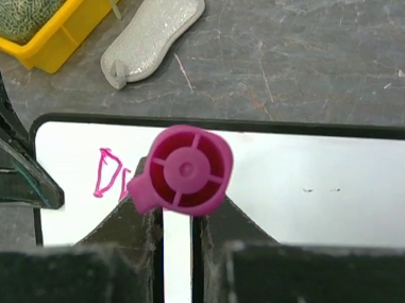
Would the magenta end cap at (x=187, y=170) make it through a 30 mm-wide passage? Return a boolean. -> true
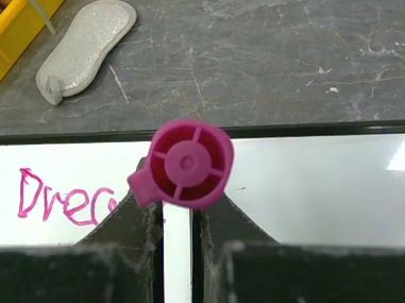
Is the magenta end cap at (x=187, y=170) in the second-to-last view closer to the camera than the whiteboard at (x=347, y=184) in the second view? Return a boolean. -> true
